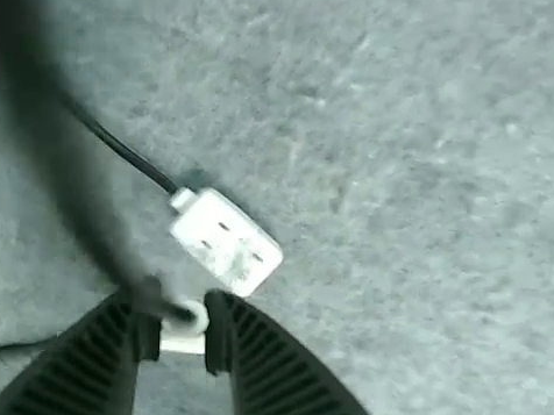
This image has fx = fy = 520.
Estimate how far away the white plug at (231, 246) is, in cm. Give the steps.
True size ≈ 6.1 cm
Edge pixels: (175, 193), (265, 278)
Size in the image = √((265 − 175)² + (278 − 193)²) = 124 px
Depth = focal length × true size ÷ size in the image = 520 × 6.1 ÷ 124 = 25.6 cm
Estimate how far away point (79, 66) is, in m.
0.257
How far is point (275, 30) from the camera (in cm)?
25.1
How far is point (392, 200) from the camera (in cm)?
25.6
